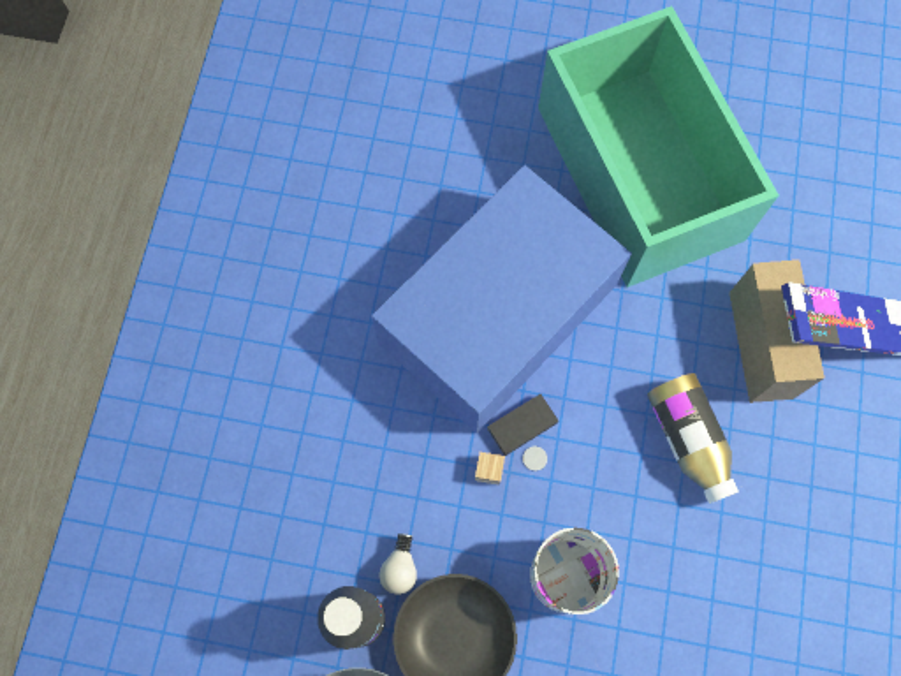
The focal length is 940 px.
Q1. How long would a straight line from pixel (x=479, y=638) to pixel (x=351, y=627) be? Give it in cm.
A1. 17.0

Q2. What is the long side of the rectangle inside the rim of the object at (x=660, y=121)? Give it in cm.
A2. 21.5

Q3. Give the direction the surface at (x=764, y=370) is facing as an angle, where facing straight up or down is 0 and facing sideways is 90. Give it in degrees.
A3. 89

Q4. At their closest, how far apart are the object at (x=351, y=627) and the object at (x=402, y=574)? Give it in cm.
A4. 1.1

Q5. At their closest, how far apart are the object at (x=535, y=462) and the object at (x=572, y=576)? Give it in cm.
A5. 7.0

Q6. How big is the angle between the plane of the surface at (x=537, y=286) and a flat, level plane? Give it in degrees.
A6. 0

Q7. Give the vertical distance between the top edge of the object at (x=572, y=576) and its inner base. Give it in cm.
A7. 7.9

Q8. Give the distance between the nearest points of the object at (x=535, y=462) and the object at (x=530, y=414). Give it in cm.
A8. 0.6

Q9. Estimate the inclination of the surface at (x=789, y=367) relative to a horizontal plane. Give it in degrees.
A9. 0

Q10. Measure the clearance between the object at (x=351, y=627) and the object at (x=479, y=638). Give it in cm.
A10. 1.1

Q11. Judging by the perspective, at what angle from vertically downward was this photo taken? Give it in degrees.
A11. 17

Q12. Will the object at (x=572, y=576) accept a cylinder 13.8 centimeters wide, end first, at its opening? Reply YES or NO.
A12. NO

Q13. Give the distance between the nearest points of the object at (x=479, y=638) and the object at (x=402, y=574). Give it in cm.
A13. 0.6

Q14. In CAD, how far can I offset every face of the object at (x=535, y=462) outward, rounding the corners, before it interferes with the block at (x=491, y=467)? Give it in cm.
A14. 1.9

